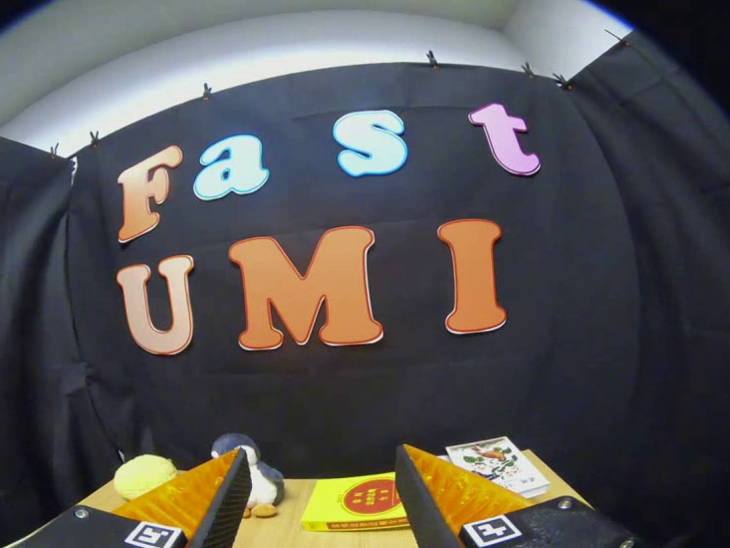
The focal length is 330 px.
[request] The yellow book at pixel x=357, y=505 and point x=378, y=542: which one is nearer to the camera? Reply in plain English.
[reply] Comparing how far the yellow book at pixel x=357, y=505 and point x=378, y=542 are from the camera, the nearer is point x=378, y=542.
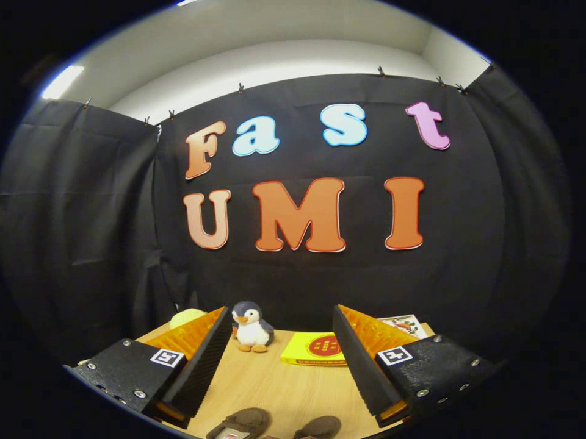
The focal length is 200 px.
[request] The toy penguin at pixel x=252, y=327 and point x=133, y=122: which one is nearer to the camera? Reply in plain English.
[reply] Comparing how far the toy penguin at pixel x=252, y=327 and point x=133, y=122 are from the camera, the nearer is the toy penguin at pixel x=252, y=327.
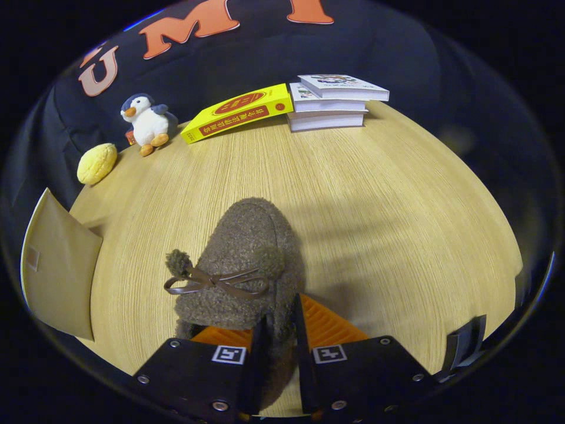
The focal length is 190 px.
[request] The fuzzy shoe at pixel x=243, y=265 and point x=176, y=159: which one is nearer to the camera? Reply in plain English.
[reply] Comparing how far the fuzzy shoe at pixel x=243, y=265 and point x=176, y=159 are from the camera, the nearer is the fuzzy shoe at pixel x=243, y=265.
